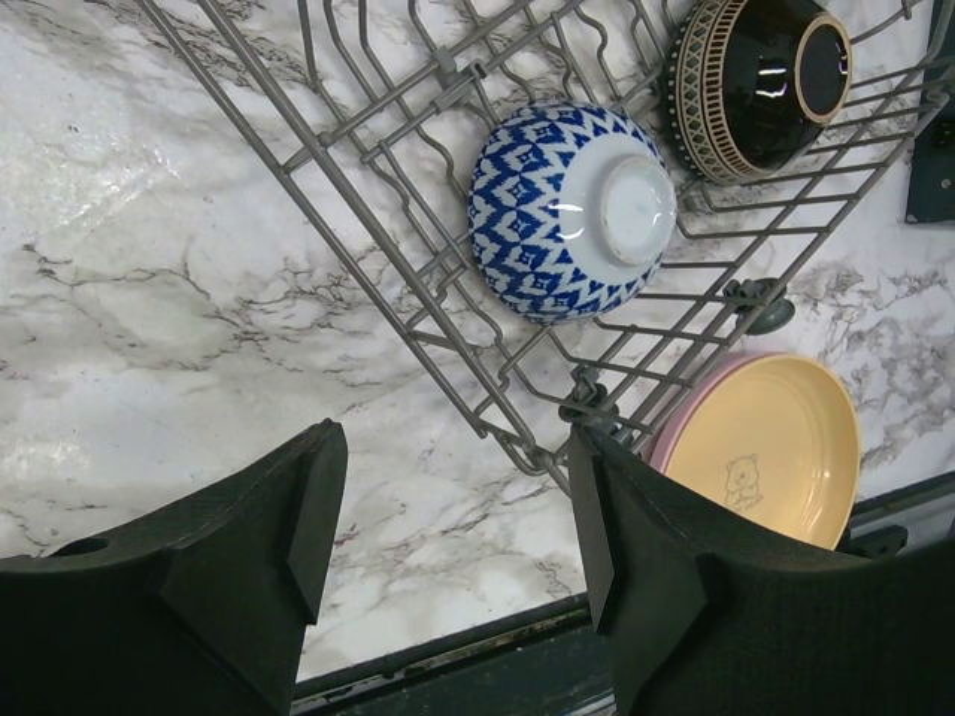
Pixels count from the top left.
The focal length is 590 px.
Q1. Which way should I jog the tool to line it up with the blue-white bowl at pixel (572, 202), left or right? Tell me briefly.
A1. Should be right.

Q2. What's the remaining forward stroke to the blue-white bowl at pixel (572, 202)? Round it. Tell me briefly.
A2. 5 in.

